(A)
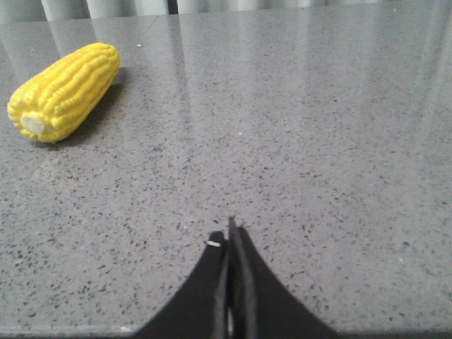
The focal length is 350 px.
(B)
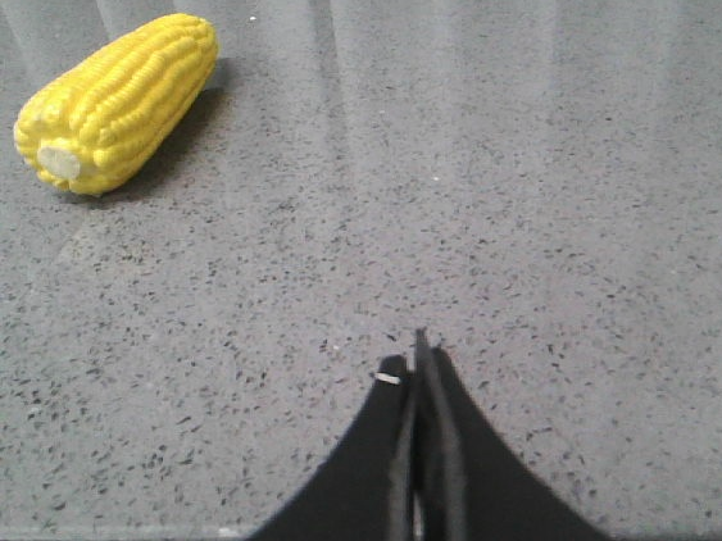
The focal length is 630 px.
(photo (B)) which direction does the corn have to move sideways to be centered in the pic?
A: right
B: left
A
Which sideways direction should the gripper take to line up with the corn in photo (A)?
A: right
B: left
B
